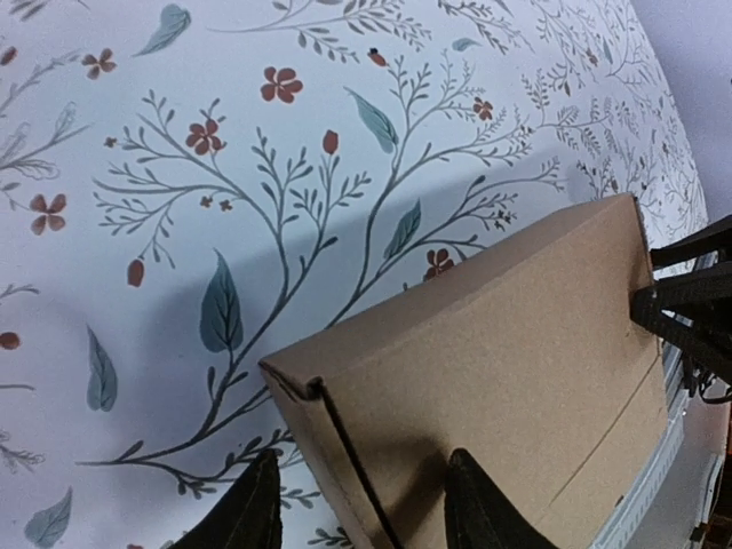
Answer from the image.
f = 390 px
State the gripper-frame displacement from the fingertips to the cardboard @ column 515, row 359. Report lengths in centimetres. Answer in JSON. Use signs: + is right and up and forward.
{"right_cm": 4.5, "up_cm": 1.6, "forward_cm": 2.6}
